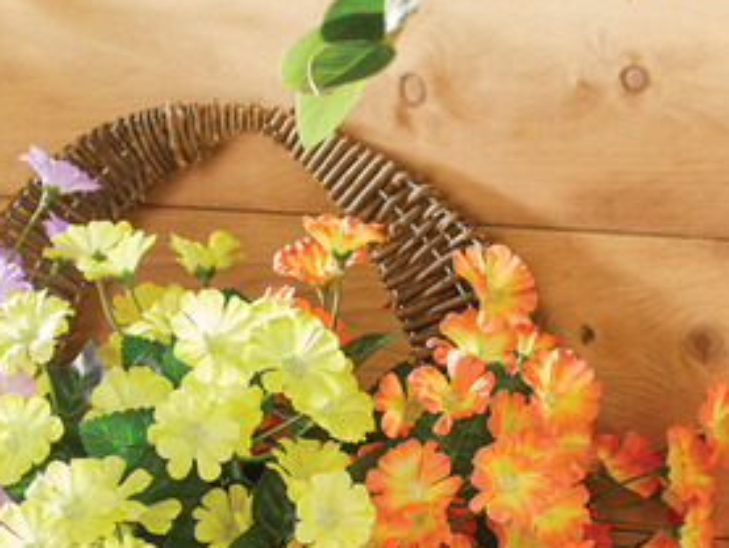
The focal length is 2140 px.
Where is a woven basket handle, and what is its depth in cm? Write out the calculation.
Position in the image: (330, 167)
Edge pixels: (35, 177), (482, 241)
Span in pixels = sqrt((482 - 35)**2 + (241 - 177)**2) = 452 px
Real span ~ 20.8 cm
Distance = focal length * real span / span in pixels = 2140 * 20.8 / 452 = 98.5 cm
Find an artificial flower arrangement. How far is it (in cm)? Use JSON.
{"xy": [182, 457], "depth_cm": 81.5}
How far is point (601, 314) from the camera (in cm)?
98.8
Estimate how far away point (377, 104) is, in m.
1.01
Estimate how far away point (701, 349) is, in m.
0.98
